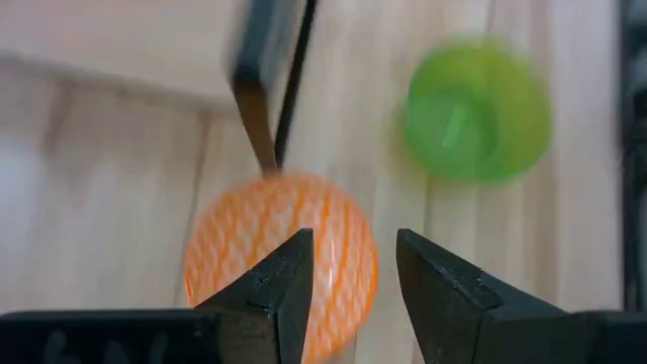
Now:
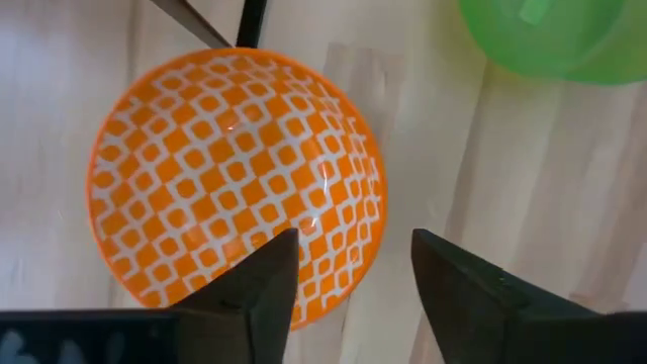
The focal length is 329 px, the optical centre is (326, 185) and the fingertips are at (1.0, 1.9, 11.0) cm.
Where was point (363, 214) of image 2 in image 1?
[364, 270]
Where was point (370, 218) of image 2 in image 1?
[369, 271]
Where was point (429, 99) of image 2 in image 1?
[394, 200]
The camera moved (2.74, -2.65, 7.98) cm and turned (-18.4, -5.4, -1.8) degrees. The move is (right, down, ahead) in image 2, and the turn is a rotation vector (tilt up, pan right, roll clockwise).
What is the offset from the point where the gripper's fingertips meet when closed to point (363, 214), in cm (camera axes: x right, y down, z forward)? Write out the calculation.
Match in image 1: (364, 270)
Lens distortion: small
Corrected for the turn = (364, 270) rotated by (18.4, 5.4, 1.8) degrees = (393, 164)
Parallax in y = 164 - 214 = -50 px
Pixels from centre = 164 - 185 = -21 px
Depth = (focal length × move down - pixels from centre × move ahead) / parallax = (329 × (-2.65) - (-21) × 7.98) / (-50) = (-871.85 - (-167.58)) / (-50) = -704.27 / (-50) = 14.1 cm
Right of the camera = (x - centre x) × depth / focal length = (363 - 326) × 14.1 / 329 = 1.6 cm
Down from the camera = (y - centre y) × depth / focal length = (214 - 185) × 14.1 / 329 = 1.2 cm
From the fingertips = (right, down, depth) - fingertips = (1.6, 1.2, 14.1) - (1.0, 1.9, 11.0) = (0.6, -0.7, 3.1) cm
Between the fingers? no
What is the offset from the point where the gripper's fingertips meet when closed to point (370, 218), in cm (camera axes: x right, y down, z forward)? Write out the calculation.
Match in image 1: (369, 271)
Lens distortion: small
Corrected for the turn = (369, 271) rotated by (18.4, 5.4, 1.8) degrees = (398, 166)
Parallax in y = 166 - 218 = -52 px
Pixels from centre = 166 - 185 = -19 px
Depth = (focal length × move down - pixels from centre × move ahead) / parallax = (329 × (-2.65) - (-19) × 7.98) / (-52) = (-871.85 - (-151.62)) / (-52) = -720.23 / (-52) = 13.9 cm
Right of the camera = (x - centre x) × depth / focal length = (370 - 326) × 13.9 / 329 = 1.9 cm
Down from the camera = (y - centre y) × depth / focal length = (218 - 185) × 13.9 / 329 = 1.4 cm
From the fingertips = (right, down, depth) - fingertips = (1.9, 1.4, 13.9) - (1.0, 1.9, 11.0) = (0.9, -0.5, 2.9) cm
Between the fingers? no
